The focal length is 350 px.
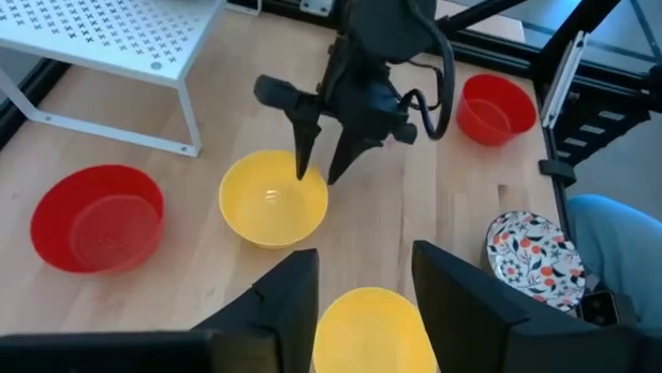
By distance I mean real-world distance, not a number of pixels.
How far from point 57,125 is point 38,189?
0.091 metres

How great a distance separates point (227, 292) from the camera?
367mm

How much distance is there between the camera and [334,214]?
1.428ft

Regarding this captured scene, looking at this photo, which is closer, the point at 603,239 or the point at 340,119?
the point at 340,119

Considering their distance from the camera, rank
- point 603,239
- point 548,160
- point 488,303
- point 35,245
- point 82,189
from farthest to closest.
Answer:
point 548,160 > point 603,239 > point 82,189 > point 35,245 > point 488,303

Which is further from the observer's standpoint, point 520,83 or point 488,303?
point 520,83

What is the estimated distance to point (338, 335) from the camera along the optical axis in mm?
354

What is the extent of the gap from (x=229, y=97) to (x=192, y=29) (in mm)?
144

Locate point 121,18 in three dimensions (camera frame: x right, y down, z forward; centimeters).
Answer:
(-21.3, -17.0, 35.2)

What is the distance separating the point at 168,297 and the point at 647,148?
2447 millimetres

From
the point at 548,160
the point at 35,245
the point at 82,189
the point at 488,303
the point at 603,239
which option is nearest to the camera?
the point at 488,303

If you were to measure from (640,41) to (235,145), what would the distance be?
3.371 meters

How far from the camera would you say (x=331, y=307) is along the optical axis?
342 millimetres

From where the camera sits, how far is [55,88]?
45.8cm

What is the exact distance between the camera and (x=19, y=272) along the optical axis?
1.125ft

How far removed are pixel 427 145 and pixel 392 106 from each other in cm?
22.2

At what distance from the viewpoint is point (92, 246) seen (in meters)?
0.365

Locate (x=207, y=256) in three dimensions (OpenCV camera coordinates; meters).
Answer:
(-0.137, 0.078, 0.383)

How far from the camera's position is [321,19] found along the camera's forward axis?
607mm

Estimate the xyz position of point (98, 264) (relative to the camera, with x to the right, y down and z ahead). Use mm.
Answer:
(-242, 82, 356)

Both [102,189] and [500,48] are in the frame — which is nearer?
[102,189]

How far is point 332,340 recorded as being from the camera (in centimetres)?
34.7

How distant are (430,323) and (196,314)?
323 millimetres
